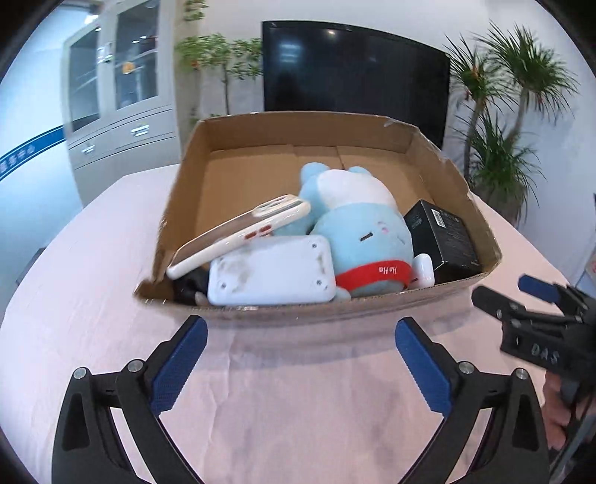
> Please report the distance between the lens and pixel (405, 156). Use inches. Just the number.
16.3
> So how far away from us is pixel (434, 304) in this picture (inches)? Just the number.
9.4
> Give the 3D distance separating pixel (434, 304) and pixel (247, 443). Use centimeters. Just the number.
24.9
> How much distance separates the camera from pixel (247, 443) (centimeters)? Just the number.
13.0
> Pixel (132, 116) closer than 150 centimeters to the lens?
yes
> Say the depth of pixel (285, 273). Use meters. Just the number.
0.176
